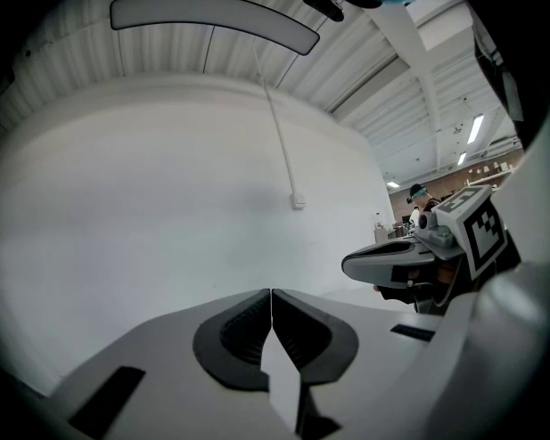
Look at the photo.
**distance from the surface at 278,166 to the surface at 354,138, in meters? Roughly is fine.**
approx. 1.47 m

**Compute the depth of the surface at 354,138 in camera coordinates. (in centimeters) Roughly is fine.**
approx. 146 cm

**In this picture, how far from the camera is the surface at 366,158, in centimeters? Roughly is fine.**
approx. 148 cm

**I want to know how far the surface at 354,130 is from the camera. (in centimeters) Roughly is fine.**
approx. 158 cm

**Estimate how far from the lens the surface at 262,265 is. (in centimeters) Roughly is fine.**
approx. 56 cm

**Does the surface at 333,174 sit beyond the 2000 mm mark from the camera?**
no

